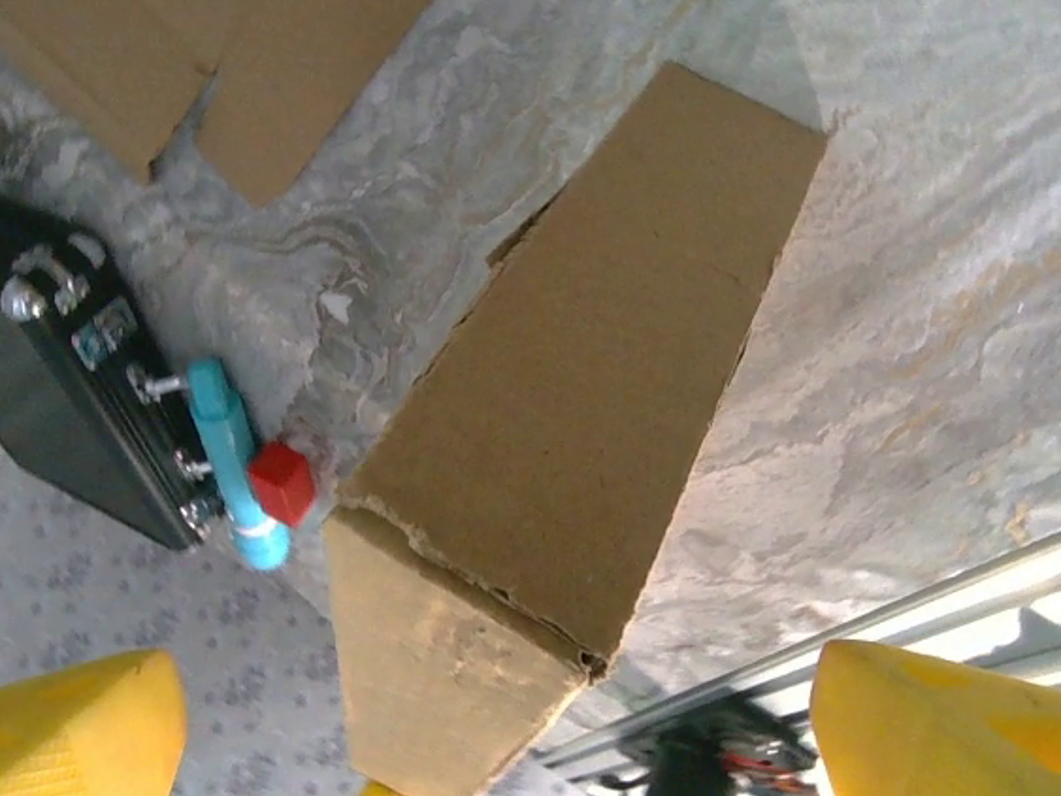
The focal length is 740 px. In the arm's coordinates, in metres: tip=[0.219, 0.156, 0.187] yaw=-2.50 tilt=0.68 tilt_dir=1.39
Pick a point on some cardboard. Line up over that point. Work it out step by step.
Cardboard: pixel (494, 534)
Where the gripper would land: (833, 83)
Gap right in the image ≈ -0.014 m
Gap up in the image ≈ -0.010 m
Image right, in the arm's axes = (cos(yaw), sin(yaw)) = (cos(-2.50), sin(-2.50)) = (-0.801, -0.598)
Image up, in the arm's axes = (-sin(yaw), cos(yaw)) = (0.598, -0.801)
Move = gap right * image right + gap up * image up = -0.014 * (-0.801, -0.598) + (-0.010) * (0.598, -0.801) = (0.005, 0.016) m
Target = tip + move = (0.219, 0.156) + (0.005, 0.016) = (0.224, 0.172) m
Distance to move = sqrt(0.005^2 + 0.016^2) = 0.017 m
Lined up already (within 0.02 m)? 0.017 < 0.02, so yes
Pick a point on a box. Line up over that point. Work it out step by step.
Box: pixel (121, 34)
Where the gripper would land: (833, 83)
Gap right in the image ≈ -0.265 m
Gap up in the image ≈ -0.036 m, ignoring height (the point only appears above the landing spot because of the viewpoint)
Image right, in the arm's axes = (cos(yaw), sin(yaw)) = (cos(-2.50), sin(-2.50)) = (-0.801, -0.598)
Image up, in the arm's axes = (-sin(yaw), cos(yaw)) = (0.598, -0.801)
Move = gap right * image right + gap up * image up = -0.265 * (-0.801, -0.598) + (-0.036) * (0.598, -0.801) = (0.191, 0.187) m
Target = tip + move = (0.219, 0.156) + (0.191, 0.187) = (0.410, 0.343) m
Distance to move = sqrt(0.191^2 + 0.187^2) = 0.267 m
Lined up already (within 0.02 m)? 0.267 >= 0.02, so no
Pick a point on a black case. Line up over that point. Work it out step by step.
Black case: pixel (4, 291)
Where the gripper would land: (833, 83)
Gap right in the image ≈ -0.358 m
Gap up in the image ≈ -0.163 m
Image right, in the arm's axes = (cos(yaw), sin(yaw)) = (cos(-2.50), sin(-2.50)) = (-0.801, -0.598)
Image up, in the arm's axes = (-sin(yaw), cos(yaw)) = (0.598, -0.801)
Move = gap right * image right + gap up * image up = -0.358 * (-0.801, -0.598) + (-0.163) * (0.598, -0.801) = (0.189, 0.345) m
Target = tip + move = (0.219, 0.156) + (0.189, 0.345) = (0.408, 0.501) m
Distance to move = sqrt(0.189^2 + 0.345^2) = 0.393 m
Lined up already (within 0.02 m)? 0.393 >= 0.02, so no
